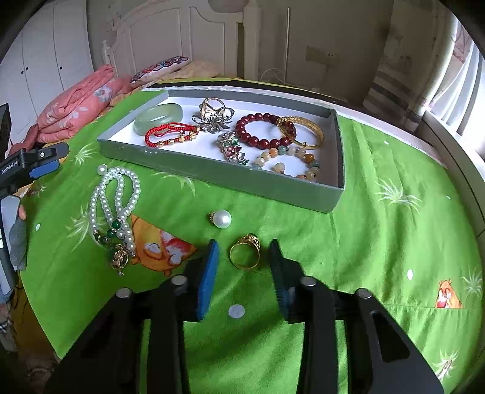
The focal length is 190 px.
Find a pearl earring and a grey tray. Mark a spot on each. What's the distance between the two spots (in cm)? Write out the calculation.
Pearl earring: at (221, 218), depth ≈ 13.4 cm
Grey tray: at (188, 165), depth ≈ 16.0 cm
Offset across the image ≈ 5.5 cm
Depth offset = 16.0 − 13.4 = 2.6 cm
Total distance = √(offset across the image² + depth offset²) = √(5.5² + 2.6²) = 6.1 cm
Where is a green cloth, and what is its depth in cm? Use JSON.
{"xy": [379, 236], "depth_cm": 13.0}
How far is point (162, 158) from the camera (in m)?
0.17
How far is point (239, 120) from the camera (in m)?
0.23
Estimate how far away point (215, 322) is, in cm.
9.7
